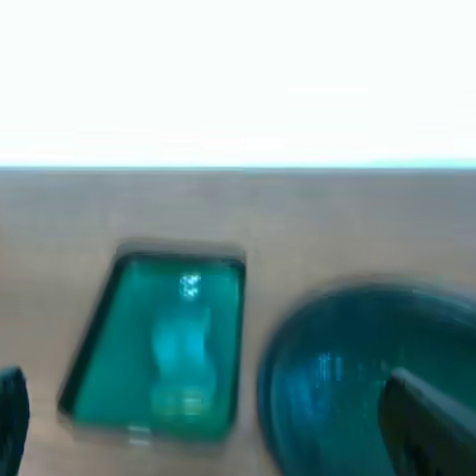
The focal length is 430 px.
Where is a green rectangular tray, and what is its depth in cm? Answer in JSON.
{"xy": [152, 378], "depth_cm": 50.4}
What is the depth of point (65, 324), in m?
0.57
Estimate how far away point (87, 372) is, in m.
0.51
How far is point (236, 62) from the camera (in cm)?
76.0
